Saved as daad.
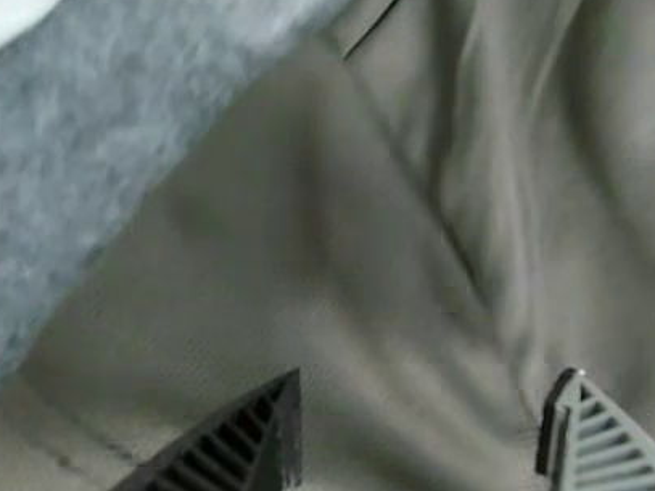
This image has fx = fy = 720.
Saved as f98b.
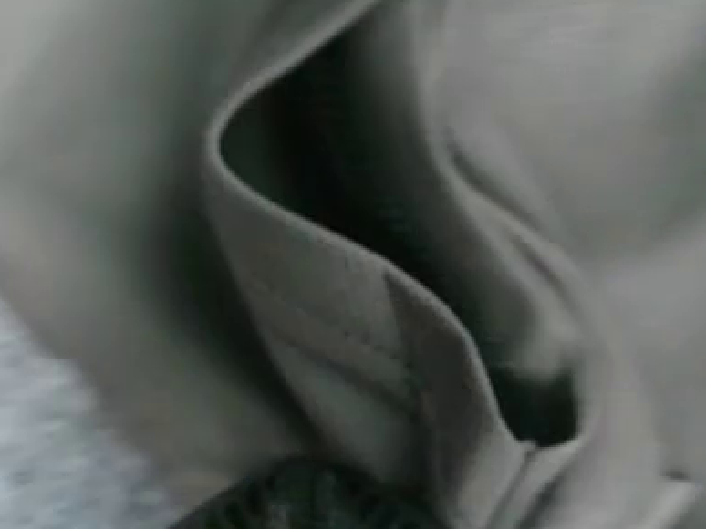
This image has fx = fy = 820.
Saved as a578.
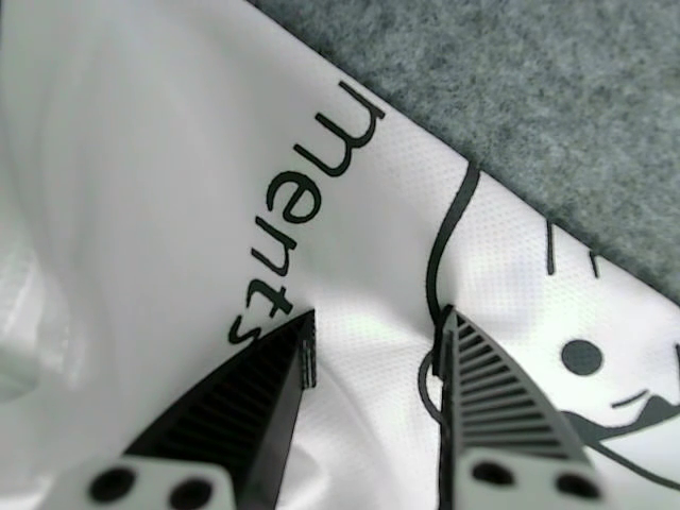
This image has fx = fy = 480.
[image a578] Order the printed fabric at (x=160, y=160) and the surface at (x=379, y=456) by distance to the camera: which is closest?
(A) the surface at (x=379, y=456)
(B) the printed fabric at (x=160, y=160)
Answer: B
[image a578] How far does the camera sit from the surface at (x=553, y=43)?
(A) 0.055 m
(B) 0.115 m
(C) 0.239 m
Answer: B
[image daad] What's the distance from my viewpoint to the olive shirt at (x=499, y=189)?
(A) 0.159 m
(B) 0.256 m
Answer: A
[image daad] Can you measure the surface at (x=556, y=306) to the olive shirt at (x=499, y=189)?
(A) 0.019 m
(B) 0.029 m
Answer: B
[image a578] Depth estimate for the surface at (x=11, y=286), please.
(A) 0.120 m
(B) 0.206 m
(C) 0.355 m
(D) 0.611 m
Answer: A
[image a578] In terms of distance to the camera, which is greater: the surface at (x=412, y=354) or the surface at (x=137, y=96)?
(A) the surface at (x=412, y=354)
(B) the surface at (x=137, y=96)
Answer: A
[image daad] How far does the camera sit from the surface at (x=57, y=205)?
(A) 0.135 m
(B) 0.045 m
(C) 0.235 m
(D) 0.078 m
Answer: A
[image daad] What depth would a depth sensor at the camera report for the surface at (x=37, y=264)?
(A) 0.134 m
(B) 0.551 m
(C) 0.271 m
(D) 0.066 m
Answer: A
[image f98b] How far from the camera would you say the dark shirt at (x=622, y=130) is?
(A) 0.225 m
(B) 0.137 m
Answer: B
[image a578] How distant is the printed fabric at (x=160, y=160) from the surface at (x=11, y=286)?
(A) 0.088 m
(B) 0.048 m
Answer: B
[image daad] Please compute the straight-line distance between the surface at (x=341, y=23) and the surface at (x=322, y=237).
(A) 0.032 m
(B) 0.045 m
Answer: B
